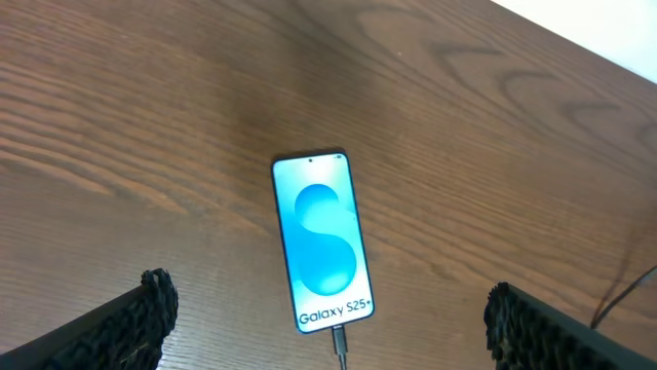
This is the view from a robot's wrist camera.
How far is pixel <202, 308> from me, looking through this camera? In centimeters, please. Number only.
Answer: 27.9
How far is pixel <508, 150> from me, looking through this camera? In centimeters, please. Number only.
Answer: 39.6
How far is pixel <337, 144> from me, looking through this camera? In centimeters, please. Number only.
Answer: 33.4
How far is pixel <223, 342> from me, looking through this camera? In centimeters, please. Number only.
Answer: 28.1
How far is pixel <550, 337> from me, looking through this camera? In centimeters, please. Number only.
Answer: 7.2
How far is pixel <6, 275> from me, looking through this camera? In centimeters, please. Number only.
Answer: 24.5
